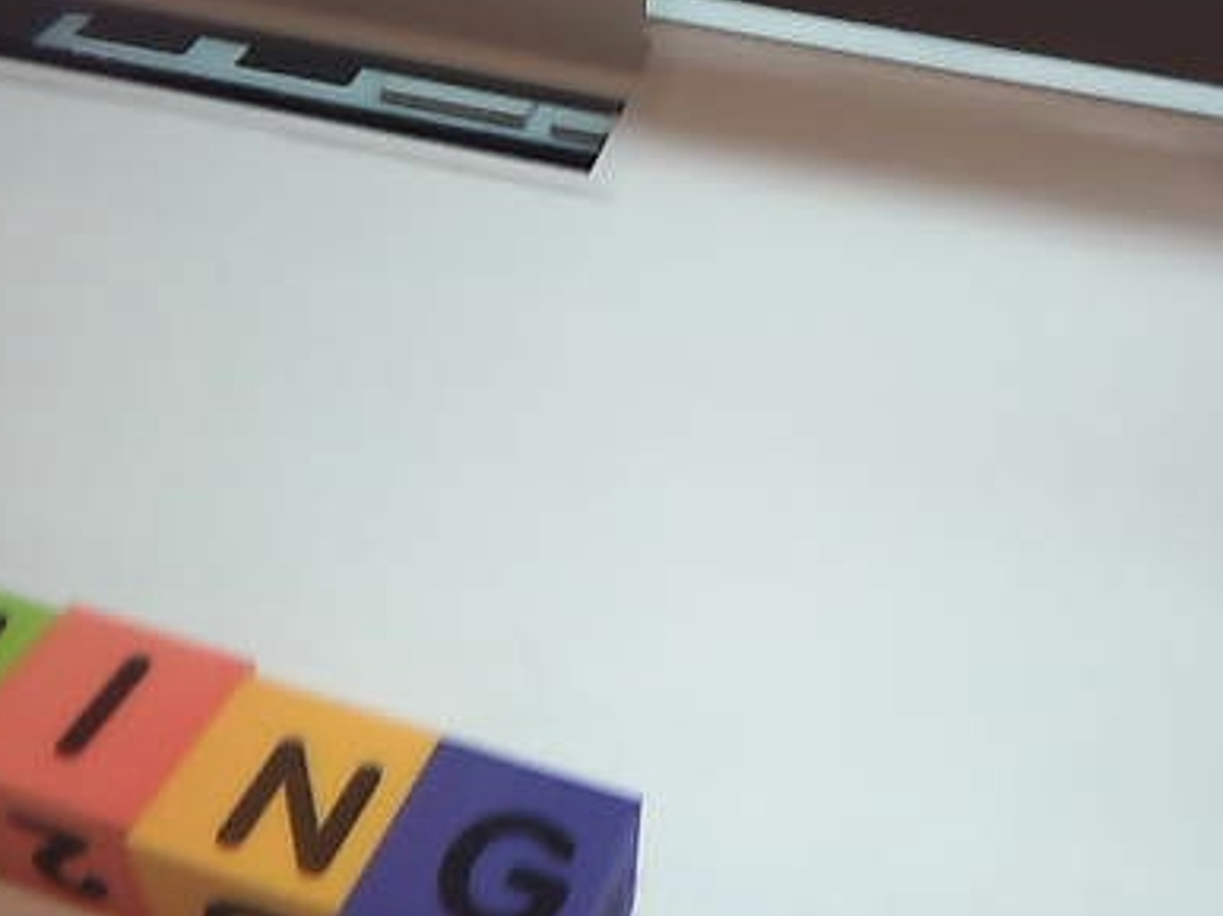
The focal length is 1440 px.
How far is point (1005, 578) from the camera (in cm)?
46.3
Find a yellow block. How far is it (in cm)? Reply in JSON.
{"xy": [255, 844], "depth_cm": 31.2}
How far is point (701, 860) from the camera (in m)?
0.377
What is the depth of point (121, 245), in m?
0.546
